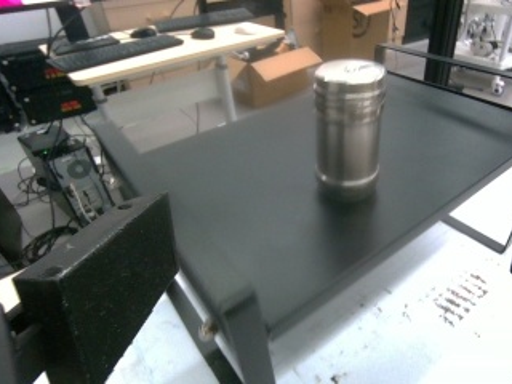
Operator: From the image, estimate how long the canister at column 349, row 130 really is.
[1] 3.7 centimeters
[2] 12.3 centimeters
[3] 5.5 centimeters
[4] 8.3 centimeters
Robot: 4
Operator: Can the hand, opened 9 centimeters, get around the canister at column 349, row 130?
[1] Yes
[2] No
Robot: 1
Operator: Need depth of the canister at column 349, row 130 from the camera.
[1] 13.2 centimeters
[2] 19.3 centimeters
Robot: 2
